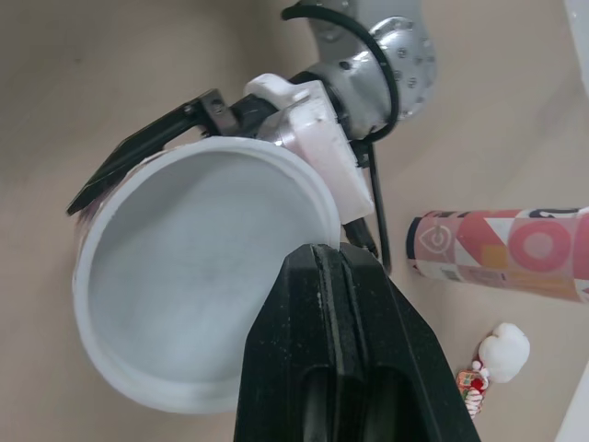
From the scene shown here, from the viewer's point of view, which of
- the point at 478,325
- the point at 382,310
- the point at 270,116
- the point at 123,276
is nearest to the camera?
the point at 382,310

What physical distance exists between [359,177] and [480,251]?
0.647 ft

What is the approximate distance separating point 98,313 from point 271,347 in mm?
50

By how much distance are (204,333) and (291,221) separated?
40 mm

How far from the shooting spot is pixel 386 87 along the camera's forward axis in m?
0.184

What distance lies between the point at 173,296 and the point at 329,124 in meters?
0.074

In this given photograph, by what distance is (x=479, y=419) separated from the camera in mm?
412

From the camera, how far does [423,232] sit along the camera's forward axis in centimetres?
32.0

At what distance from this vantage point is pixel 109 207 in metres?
0.078

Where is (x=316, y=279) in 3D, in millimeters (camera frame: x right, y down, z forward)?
(4, 12, 72)

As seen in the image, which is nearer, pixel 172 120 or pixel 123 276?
pixel 123 276

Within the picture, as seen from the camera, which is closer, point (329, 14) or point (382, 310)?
point (382, 310)

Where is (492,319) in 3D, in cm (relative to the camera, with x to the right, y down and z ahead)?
(23.0, 11.5, 41.6)

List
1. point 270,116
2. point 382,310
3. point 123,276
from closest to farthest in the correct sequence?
point 382,310 < point 123,276 < point 270,116

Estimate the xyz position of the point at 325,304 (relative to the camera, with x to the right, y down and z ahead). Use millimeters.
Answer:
(5, 15, 67)

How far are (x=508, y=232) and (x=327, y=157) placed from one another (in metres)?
0.206

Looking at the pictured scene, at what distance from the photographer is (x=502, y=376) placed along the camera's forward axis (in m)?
0.391

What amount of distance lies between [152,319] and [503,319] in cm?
45.1

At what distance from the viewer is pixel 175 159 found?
0.081m

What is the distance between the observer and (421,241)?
0.319 m

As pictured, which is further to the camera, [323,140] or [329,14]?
[329,14]

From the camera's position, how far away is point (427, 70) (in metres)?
0.203

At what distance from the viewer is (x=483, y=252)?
274 mm
